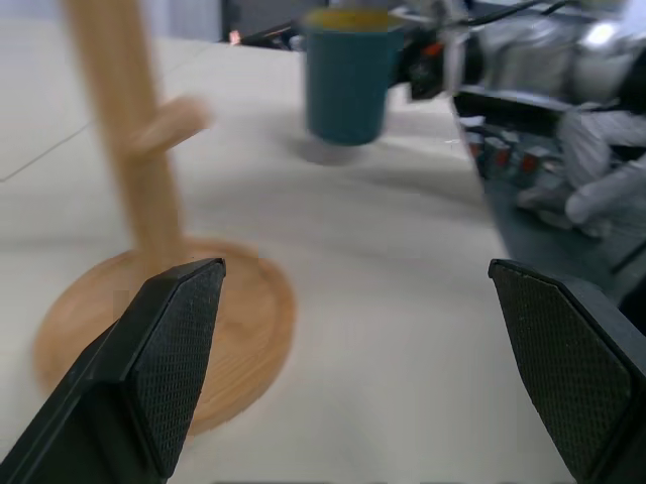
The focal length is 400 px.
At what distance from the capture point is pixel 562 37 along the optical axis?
0.333m

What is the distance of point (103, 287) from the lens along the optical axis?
231 millimetres

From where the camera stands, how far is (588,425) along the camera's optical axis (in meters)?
0.065

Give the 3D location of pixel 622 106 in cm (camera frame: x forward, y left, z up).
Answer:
(33.2, -25.3, 11.7)

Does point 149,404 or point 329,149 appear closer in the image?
point 149,404

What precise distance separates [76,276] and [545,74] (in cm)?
40.2

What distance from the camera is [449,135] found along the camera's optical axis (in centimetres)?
46.3

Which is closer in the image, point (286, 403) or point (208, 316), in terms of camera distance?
point (208, 316)

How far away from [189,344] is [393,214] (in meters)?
0.274

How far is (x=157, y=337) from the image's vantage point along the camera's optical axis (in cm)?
6.6

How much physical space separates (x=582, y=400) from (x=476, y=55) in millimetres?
353

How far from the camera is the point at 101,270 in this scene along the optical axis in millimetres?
237

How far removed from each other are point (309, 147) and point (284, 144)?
0.088 feet

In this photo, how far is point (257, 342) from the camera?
0.217m

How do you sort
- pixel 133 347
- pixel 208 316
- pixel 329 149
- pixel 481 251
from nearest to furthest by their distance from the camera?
pixel 133 347 → pixel 208 316 → pixel 481 251 → pixel 329 149

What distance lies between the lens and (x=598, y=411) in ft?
0.208

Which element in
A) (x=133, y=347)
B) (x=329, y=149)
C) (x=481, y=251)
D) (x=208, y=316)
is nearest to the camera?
(x=133, y=347)

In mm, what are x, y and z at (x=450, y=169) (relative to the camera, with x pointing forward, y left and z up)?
(398, -127, 74)

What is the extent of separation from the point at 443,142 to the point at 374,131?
9.8cm

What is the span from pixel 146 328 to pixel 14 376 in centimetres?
19.1

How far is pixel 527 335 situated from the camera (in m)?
0.084

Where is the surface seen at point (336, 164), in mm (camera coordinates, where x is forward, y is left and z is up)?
(392, -13, 78)

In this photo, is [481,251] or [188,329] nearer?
[188,329]
